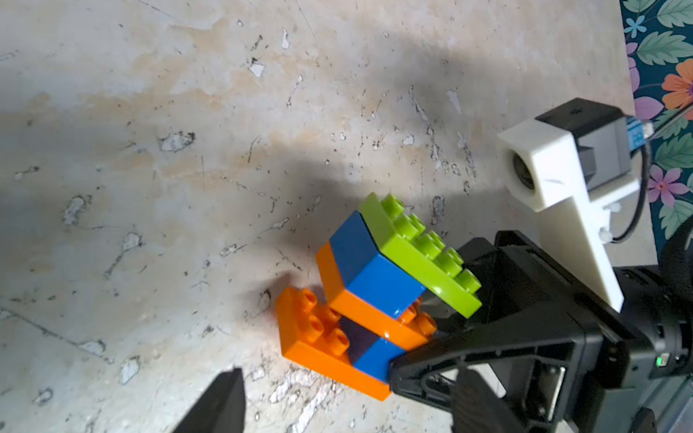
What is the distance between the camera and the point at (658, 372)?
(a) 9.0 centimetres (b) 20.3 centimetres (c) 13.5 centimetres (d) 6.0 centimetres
b

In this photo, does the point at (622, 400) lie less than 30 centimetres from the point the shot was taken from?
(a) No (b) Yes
b

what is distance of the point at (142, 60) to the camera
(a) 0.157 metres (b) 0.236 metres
a

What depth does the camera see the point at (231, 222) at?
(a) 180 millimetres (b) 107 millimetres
a

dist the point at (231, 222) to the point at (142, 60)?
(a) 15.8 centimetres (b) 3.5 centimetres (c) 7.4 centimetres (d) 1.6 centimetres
c

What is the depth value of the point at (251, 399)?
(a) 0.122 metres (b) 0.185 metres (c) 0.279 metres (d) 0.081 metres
b

